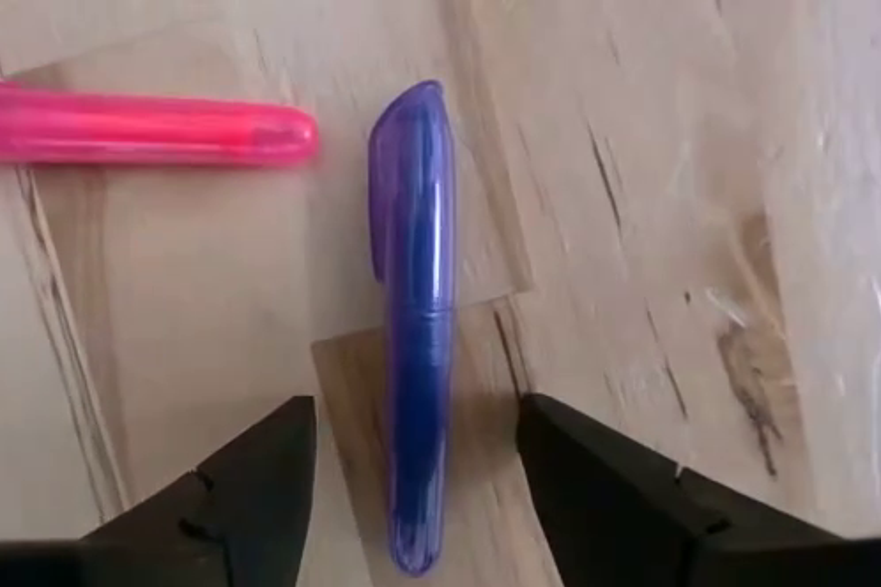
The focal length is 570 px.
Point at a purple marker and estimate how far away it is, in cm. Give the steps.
Position in the image: (413, 319)
Endpoints: (412, 87), (412, 575)
Apparent span = 575 - 87 = 488 px
Real span: about 8.2 cm
Distance from the camera = focal length * real span / apparent span = 570 * 8.2 / 488 = 9.6 cm
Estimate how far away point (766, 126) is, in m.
0.097
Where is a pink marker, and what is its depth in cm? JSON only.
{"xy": [61, 121], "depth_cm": 9.5}
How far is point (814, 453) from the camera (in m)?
0.103
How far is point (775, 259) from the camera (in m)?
0.099
